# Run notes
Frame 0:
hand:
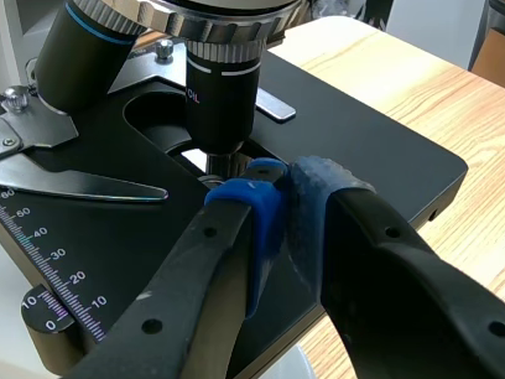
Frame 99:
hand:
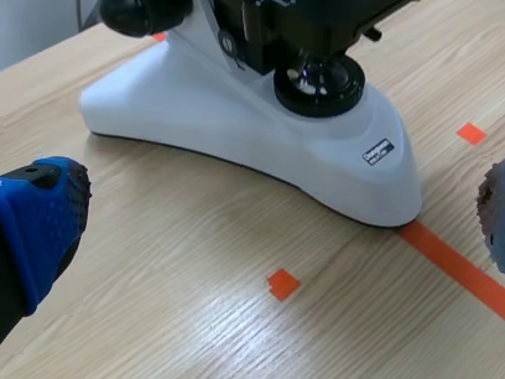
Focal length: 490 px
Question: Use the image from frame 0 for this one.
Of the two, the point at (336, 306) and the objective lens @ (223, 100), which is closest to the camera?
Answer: the point at (336, 306)

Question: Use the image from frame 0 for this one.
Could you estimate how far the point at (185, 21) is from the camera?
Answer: approximately 4.4 inches

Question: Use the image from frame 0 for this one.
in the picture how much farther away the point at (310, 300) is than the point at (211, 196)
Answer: approximately 0.9 inches

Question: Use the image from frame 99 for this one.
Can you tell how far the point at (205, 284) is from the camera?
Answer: approximately 13.6 inches

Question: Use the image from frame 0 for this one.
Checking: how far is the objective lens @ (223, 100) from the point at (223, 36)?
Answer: approximately 1.2 inches

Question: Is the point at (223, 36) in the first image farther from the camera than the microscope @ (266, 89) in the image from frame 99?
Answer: no

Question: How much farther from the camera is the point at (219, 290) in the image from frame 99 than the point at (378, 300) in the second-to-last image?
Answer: 9.8 inches

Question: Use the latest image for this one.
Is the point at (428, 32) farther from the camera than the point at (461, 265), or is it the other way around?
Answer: the point at (428, 32)

